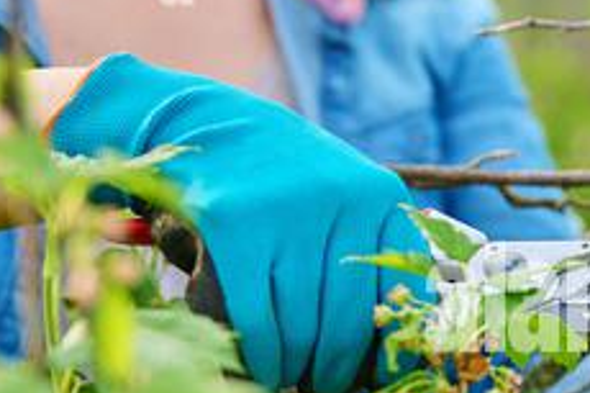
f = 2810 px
### How far away does the pruning shears at <504, 268> sit from the point where this was shot?
96 centimeters

